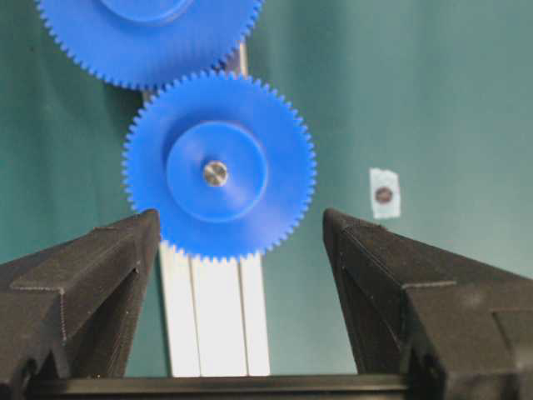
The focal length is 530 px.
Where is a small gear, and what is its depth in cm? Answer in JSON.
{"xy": [219, 154], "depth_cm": 26.6}
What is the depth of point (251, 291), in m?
0.345
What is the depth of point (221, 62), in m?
0.300
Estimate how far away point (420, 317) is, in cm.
9.1
